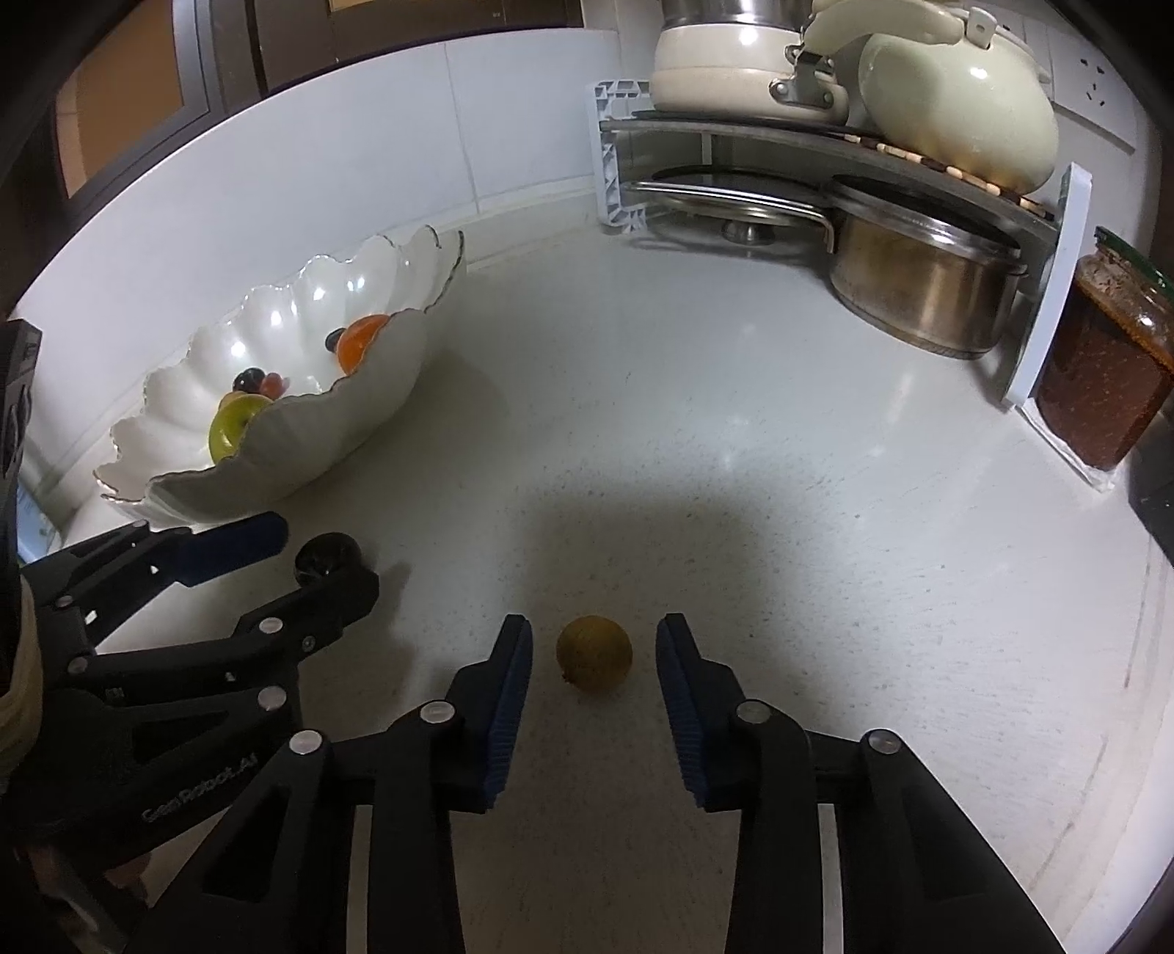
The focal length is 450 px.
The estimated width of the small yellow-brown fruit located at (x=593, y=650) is 21 mm.
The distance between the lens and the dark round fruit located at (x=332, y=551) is 150 mm.
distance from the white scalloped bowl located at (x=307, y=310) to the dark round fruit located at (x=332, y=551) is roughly 274 mm
